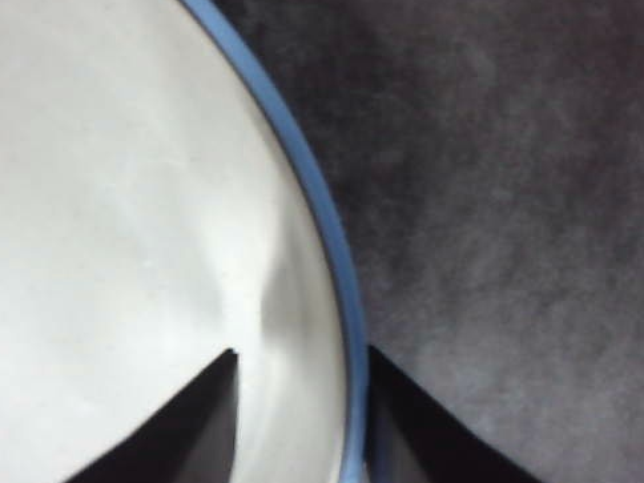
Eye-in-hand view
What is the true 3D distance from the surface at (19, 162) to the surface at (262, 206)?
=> 5.8 centimetres
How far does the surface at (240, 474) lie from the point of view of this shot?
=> 14.8 centimetres
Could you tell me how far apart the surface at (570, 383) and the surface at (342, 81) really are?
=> 7.9 centimetres
